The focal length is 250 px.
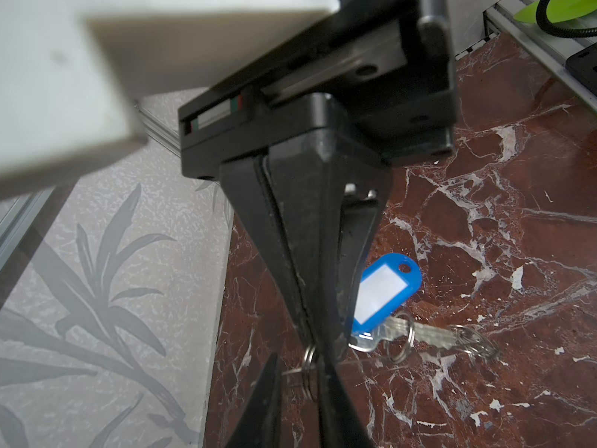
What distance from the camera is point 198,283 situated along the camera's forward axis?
0.629 meters

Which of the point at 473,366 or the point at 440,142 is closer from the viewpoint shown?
the point at 440,142

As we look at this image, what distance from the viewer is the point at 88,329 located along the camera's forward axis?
0.432m

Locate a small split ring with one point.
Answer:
(309, 366)

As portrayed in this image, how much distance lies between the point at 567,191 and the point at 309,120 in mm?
398

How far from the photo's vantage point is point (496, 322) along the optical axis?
0.292 m

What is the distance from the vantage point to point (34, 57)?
0.123ft

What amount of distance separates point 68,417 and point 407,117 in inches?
22.54

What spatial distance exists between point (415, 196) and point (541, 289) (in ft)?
0.641

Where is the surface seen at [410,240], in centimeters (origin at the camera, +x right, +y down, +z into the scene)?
(17.6, 2.4, 39.4)

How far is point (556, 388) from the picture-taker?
24.5 cm

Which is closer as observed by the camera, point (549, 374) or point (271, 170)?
point (271, 170)

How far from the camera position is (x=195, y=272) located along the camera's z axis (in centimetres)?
63.2

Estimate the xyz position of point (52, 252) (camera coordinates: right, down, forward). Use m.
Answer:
(-0.418, 0.045, 0.428)

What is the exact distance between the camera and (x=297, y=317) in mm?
94

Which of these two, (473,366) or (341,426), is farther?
(473,366)

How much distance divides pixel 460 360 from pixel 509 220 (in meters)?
0.179

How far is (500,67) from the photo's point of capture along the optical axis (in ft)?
1.392
